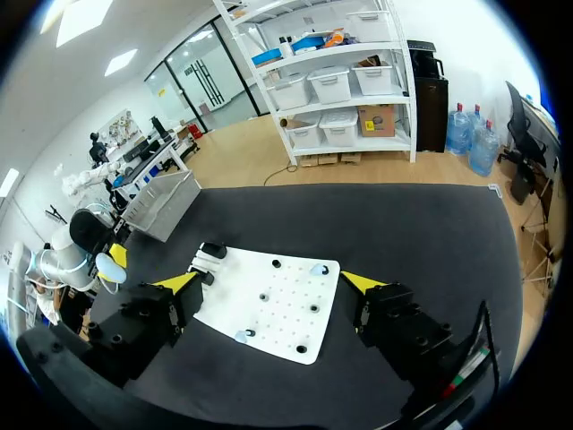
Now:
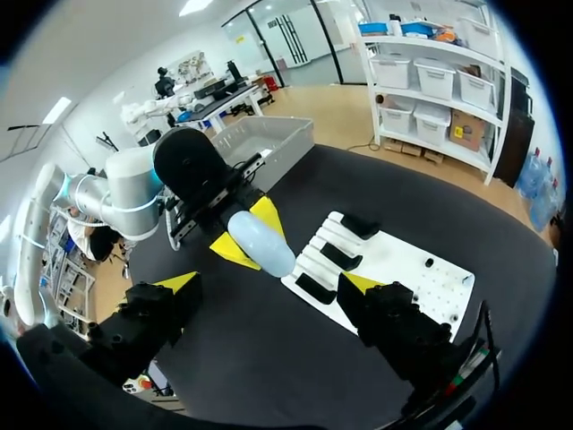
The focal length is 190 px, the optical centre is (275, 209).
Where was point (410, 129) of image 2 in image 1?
[321, 140]
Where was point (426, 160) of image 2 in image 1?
[345, 164]
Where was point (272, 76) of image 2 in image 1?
[195, 124]
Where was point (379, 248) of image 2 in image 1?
[232, 262]
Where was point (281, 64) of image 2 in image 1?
[204, 109]
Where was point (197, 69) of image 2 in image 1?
[126, 129]
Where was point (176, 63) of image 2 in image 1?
[107, 125]
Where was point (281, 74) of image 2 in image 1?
[204, 120]
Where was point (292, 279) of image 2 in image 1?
hidden
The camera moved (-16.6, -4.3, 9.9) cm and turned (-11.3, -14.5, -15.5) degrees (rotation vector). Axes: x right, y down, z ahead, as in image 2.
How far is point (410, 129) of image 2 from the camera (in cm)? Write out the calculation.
Match in image 1: (321, 140)
Lens distortion: too large to triangulate
Estimated depth ≈ 118.6 cm
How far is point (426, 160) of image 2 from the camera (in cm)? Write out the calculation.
Match in image 1: (345, 164)
Lens distortion: too large to triangulate
Estimated depth ≈ 117.3 cm
